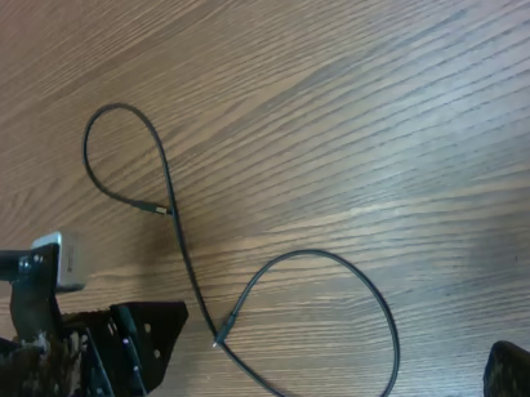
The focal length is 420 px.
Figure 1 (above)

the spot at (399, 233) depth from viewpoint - 33.0 centimetres
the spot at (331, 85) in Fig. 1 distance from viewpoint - 34.3 centimetres
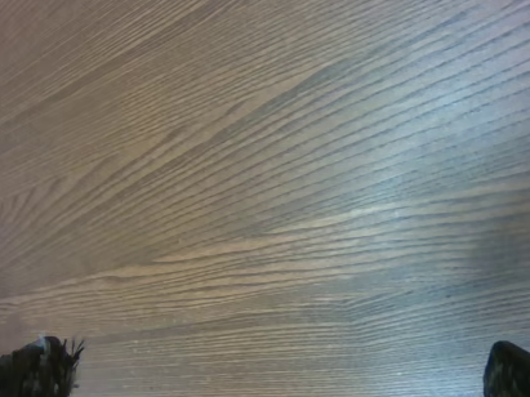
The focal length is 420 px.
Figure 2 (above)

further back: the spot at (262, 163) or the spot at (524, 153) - the spot at (262, 163)
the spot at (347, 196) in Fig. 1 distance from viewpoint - 34.6 centimetres
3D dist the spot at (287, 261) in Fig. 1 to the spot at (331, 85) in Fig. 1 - 15.7 centimetres
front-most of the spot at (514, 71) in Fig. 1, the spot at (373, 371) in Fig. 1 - the spot at (514, 71) in Fig. 1
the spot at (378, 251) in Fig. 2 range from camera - 33.8 centimetres
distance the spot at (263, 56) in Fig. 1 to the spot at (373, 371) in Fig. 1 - 28.9 centimetres
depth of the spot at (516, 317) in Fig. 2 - 29.6 centimetres
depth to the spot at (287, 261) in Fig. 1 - 37.6 centimetres
